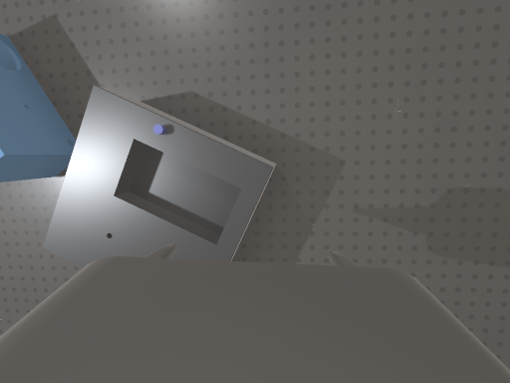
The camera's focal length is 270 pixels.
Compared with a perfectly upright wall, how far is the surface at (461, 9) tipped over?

90 deg

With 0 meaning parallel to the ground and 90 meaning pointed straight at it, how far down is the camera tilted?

80 deg

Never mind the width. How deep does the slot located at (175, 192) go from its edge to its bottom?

2 cm

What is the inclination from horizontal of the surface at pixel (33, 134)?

90 deg

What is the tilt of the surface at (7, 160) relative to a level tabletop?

89 deg

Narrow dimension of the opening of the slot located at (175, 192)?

5 cm

